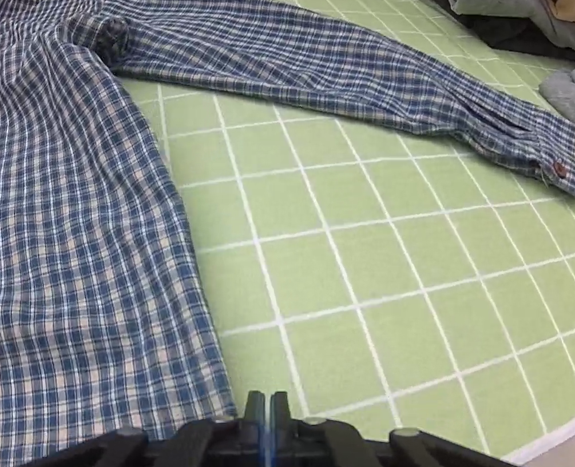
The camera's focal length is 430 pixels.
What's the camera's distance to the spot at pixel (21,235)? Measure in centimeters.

20.8

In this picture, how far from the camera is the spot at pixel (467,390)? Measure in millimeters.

181

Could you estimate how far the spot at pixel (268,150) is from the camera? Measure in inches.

10.4

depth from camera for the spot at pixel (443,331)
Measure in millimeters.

199

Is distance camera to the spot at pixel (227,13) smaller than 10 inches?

no

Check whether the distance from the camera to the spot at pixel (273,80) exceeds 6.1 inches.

yes

